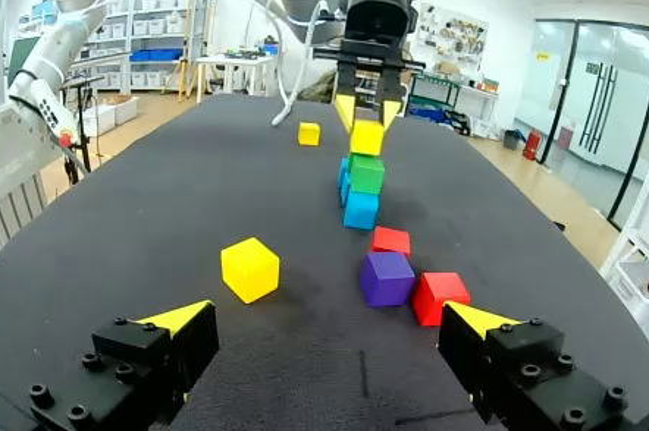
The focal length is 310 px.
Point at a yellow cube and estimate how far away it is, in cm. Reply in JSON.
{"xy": [248, 269], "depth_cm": 19.5}
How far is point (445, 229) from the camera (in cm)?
34.3
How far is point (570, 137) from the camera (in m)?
3.441
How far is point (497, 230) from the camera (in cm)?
36.1
